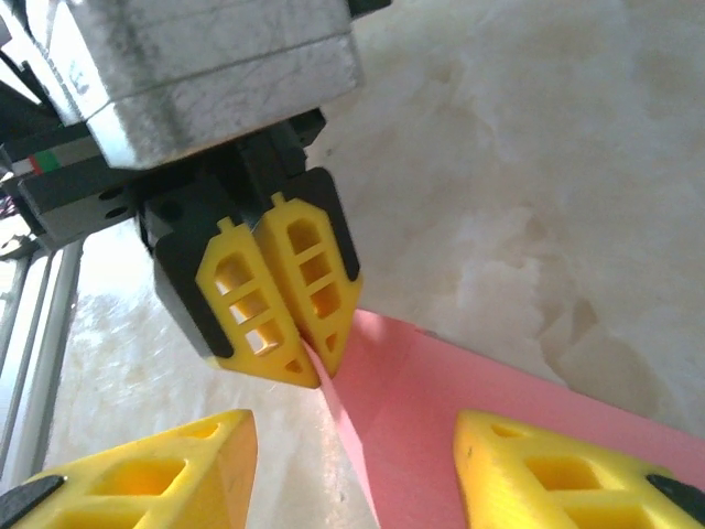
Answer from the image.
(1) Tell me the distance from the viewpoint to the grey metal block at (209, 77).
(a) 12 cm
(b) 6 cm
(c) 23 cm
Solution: (b) 6 cm
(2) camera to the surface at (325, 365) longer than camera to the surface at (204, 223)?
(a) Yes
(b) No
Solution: (a) Yes
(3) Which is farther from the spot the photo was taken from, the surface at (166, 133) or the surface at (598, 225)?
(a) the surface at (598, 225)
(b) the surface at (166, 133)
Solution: (a) the surface at (598, 225)
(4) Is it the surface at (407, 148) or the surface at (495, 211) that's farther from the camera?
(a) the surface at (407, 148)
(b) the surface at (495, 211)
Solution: (a) the surface at (407, 148)
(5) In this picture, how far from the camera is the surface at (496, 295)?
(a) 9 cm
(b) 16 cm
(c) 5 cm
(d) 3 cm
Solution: (b) 16 cm
